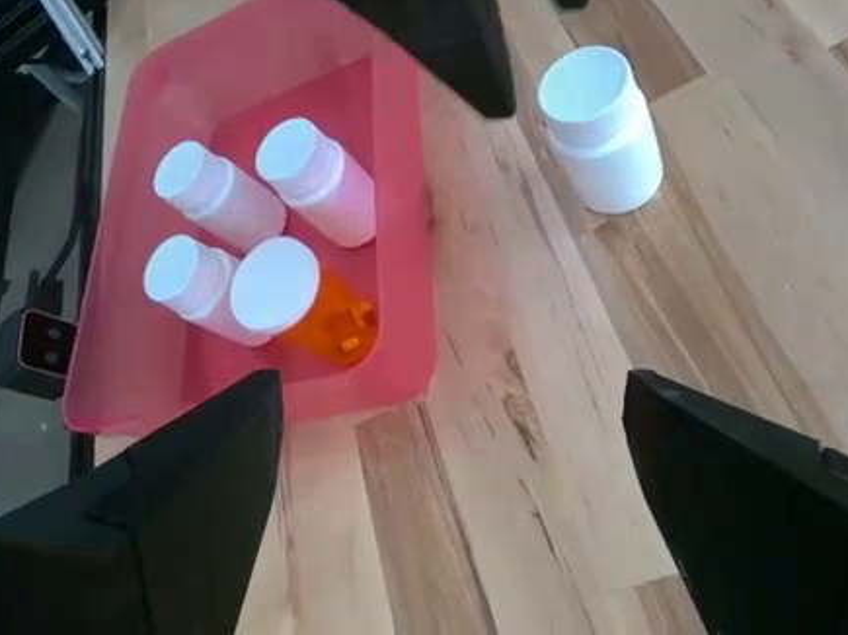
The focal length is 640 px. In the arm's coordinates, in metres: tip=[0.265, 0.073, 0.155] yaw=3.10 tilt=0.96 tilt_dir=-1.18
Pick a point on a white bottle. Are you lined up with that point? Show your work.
White bottle: at (310, 170)
Going straight down, the gripper lands at: (659, 513)
Error right in the picture ≈ -0.116 m
Error up in the picture ≈ 0.153 m
Picture right, in the arm's axes = (cos(yaw), sin(yaw)) = (cos(3.10), sin(3.10)) = (-0.999, 0.042)
Picture up, in the arm's axes = (-sin(yaw), cos(yaw)) = (-0.042, -0.999)
Move = error right × picture right + error up × picture up = -0.116 × (-0.999, 0.042) + 0.153 × (-0.042, -0.999) = (0.109, -0.158) m
Target = tip + move = (0.265, 0.073) + (0.109, -0.158) = (0.374, -0.085) m
Length of the move = √(0.109² + (-0.158)²) = 0.192 m
Lined up (within 0.02 m)? 0.192 ≥ 0.02, so no
